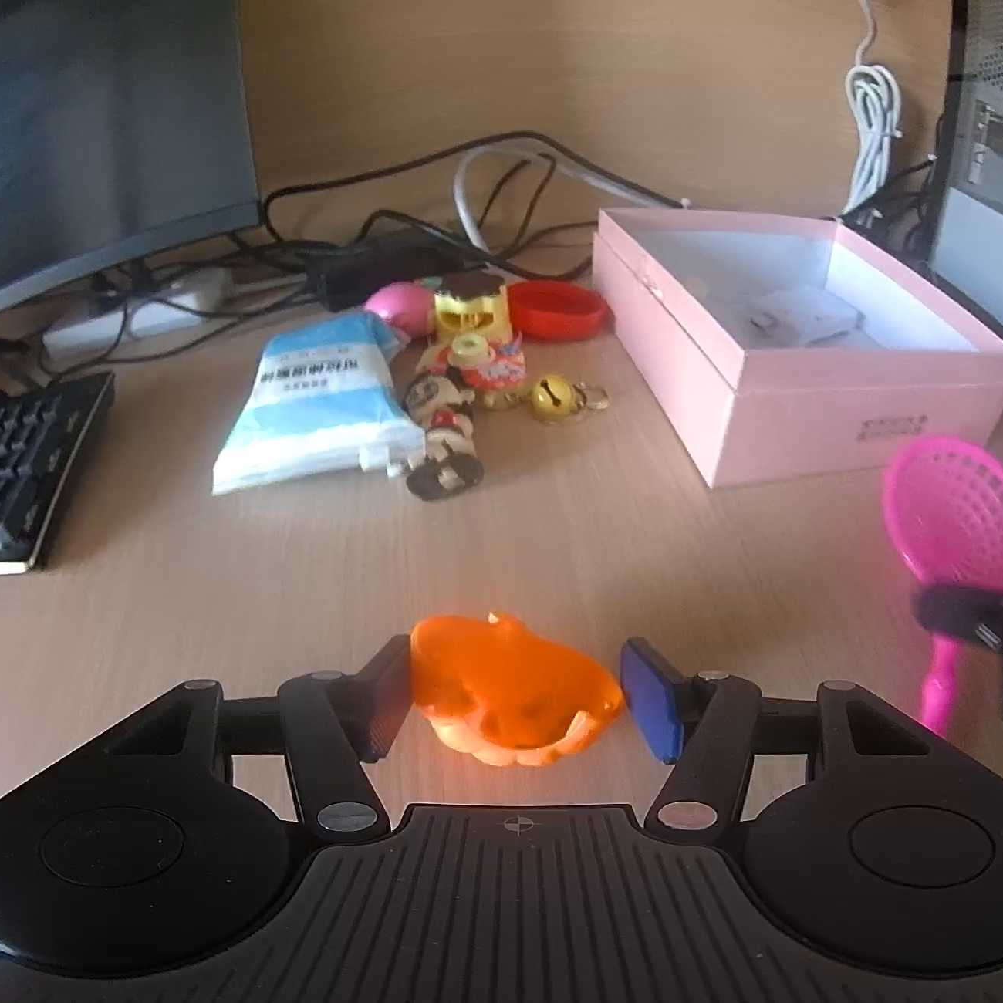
The estimated length of the translucent orange plastic toy is 48 mm.
The distance from the camera to the translucent orange plastic toy is 125 mm.
